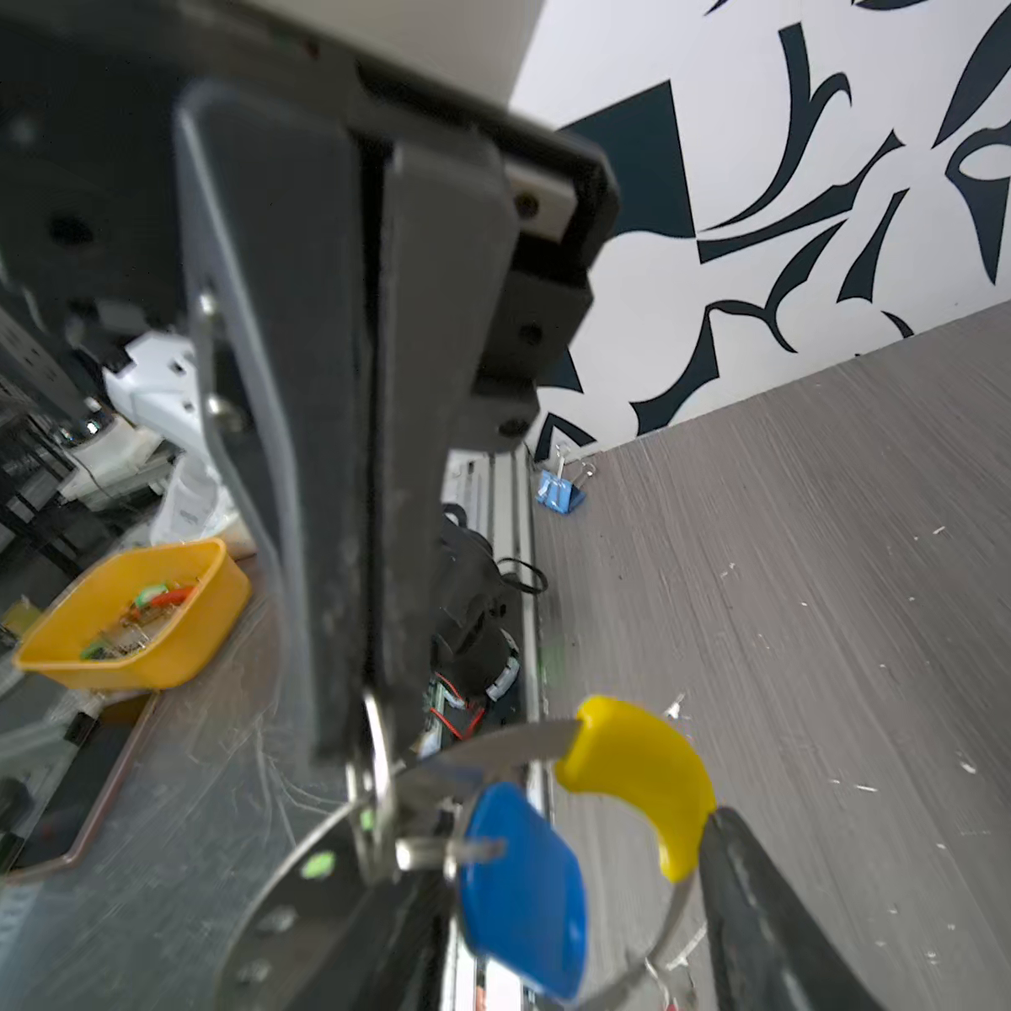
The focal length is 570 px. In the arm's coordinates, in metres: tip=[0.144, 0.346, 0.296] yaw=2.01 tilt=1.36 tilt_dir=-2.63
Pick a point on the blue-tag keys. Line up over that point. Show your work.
Blue-tag keys: at (521, 883)
Where the gripper would land: (591, 860)
Offset right in the picture: about -0.007 m
Offset up in the picture: about -0.007 m
Picture right, in the arm's axes = (cos(yaw), sin(yaw)) = (cos(2.01), sin(2.01)) = (-0.425, 0.905)
Picture up, in the arm's axes = (-sin(yaw), cos(yaw)) = (-0.905, -0.425)
Move = offset right * picture right + offset up * picture up = -0.007 * (-0.425, 0.905) + (-0.007) * (-0.905, -0.425) = (0.009, -0.003) m
Target = tip + move = (0.144, 0.346) + (0.009, -0.003) = (0.153, 0.343) m
Distance to move = sqrt(0.009^2 + (-0.003)^2) = 0.009 m
Already lined up (within 0.02 m)? 0.009 < 0.02, so yes
